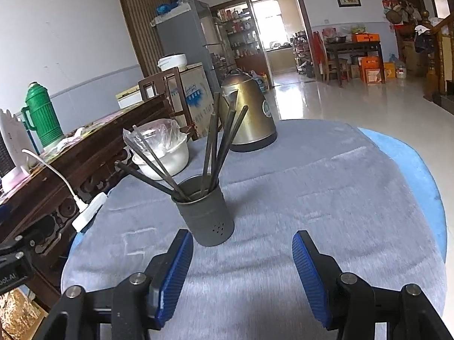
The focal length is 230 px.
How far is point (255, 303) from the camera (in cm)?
26.1
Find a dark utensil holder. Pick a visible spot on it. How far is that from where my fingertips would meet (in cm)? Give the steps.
Where the fingertips would meet: pixel (242, 236), depth ~ 12.9 cm
Dark utensil holder: pixel (206, 215), depth ~ 34.0 cm
Ahead = object depth - fingertip depth = 34.0 - 12.9 = 21.1 cm
Right of the fingertips ~ -5.2 cm
Down from the fingertips ~ 2.7 cm
Distance = sqrt(ahead**2 + right**2 + down**2) = sqrt(21.1**2 + (-5.2)**2 + 2.7**2) = 21.9 cm
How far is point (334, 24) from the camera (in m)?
3.46
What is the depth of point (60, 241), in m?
0.49
